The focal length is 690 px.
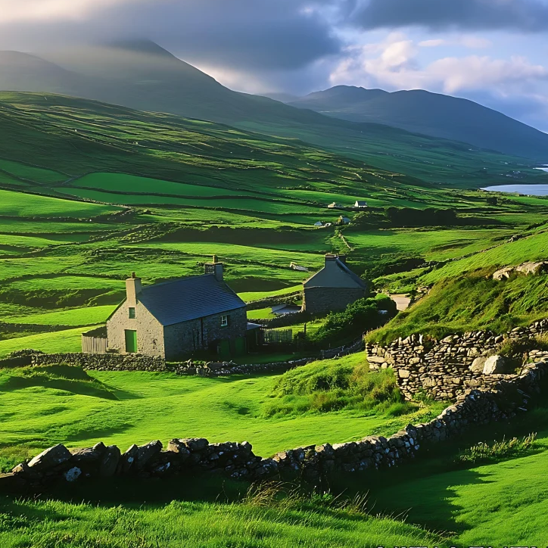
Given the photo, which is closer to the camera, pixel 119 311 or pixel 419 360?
pixel 419 360

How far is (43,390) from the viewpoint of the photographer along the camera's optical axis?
1480 inches

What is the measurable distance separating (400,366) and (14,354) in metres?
36.7

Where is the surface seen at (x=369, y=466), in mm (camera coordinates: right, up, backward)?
(2020, -4064, -14493)

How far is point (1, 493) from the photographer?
458 inches

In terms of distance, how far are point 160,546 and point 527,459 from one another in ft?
25.8

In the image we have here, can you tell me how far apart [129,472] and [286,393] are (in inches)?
672

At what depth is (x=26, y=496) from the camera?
11658mm

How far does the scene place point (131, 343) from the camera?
54.9 m

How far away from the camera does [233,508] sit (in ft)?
38.2

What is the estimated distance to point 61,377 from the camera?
1598 inches

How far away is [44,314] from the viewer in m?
76.9

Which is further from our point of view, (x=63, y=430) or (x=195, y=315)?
(x=195, y=315)

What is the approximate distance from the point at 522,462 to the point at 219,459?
238 inches

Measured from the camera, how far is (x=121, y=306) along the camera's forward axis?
5461 centimetres

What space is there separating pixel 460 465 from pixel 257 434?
25.2ft

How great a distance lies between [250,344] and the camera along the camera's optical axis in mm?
58509

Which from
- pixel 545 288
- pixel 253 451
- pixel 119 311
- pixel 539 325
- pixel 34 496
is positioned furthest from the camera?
pixel 119 311

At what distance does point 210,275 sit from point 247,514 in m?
50.2

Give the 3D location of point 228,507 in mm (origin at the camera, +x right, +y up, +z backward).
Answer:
(-776, -3960, -11668)

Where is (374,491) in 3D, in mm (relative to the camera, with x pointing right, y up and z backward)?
(2015, -4372, -13808)

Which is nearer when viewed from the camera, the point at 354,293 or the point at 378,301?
the point at 378,301

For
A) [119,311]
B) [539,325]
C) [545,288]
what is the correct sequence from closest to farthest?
[539,325], [545,288], [119,311]
